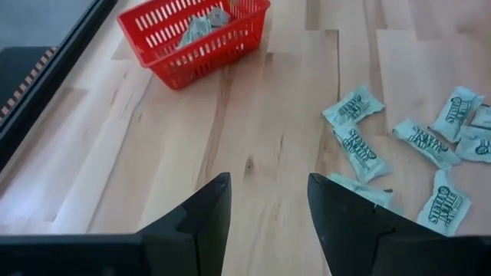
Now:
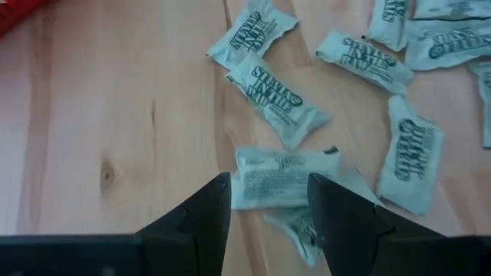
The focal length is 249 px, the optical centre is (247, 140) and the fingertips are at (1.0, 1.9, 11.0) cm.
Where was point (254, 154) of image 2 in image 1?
[339, 178]
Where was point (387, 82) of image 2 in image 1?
[438, 160]
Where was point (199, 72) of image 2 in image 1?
[313, 123]
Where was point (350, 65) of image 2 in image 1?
[414, 143]
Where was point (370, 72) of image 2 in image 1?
[427, 151]
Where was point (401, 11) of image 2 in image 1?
[461, 118]
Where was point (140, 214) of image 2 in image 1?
[263, 194]
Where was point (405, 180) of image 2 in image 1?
[434, 222]
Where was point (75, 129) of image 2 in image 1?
[236, 136]
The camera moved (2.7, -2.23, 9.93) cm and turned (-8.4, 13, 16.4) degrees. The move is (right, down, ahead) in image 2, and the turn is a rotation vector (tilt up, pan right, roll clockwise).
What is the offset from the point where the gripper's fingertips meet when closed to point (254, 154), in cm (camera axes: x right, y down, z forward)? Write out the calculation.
In image 1: (339, 178)
Lens distortion: small
Corrected for the turn = (339, 178) rotated by (8.4, -13, -16.4) degrees = (281, 122)
Parallax in y = 122 - 154 = -32 px
Pixels from centre = 122 - 140 = -18 px
Depth = (focal length · move down - pixels from centre · move ahead) / parallax = (249 · (-2.23) - (-18) · 9.93) / (-32) = (-555.27 - (-178.74)) / (-32) = -376.53 / (-32) = 11.8 cm
Right of the camera = (x - centre x) · depth / focal length = (254 - 247) · 11.8 / 249 = 0.3 cm
Down from the camera = (y - centre y) · depth / focal length = (154 - 140) · 11.8 / 249 = 0.7 cm
From the fingertips = (right, down, depth) - fingertips = (0.3, 0.7, 11.8) - (1.0, 1.9, 11.0) = (-0.7, -1.2, 0.8) cm
If I closed now, would that point be between the fingertips? maybe
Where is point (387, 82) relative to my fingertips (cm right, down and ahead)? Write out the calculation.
In image 1: (438, 160)
Lens distortion: small
Corrected for the turn = (438, 160) rotated by (8.4, -13, -16.4) degrees = (356, 83)
Parallax in x = 356 - 387 = -31 px
Pixels from centre = 356 - 247 = 109 px
Depth = (focal length · move right - pixels from centre · move ahead) / parallax = (249 · 2.7 - 109 · 9.93) / (-31) = (672.3 - 1082.37) / (-31) = -410.07 / (-31) = 13.2 cm
Right of the camera = (x - centre x) · depth / focal length = (387 - 247) · 13.2 / 249 = 7.4 cm
Down from the camera = (y - centre y) · depth / focal length = (82 - 140) · 13.2 / 249 = -3.1 cm
From the fingertips = (right, down, depth) - fingertips = (7.4, -3.1, 13.2) - (1.0, 1.9, 11.0) = (6.4, -5.0, 2.2) cm
If I closed now, would that point be between the fingertips? no
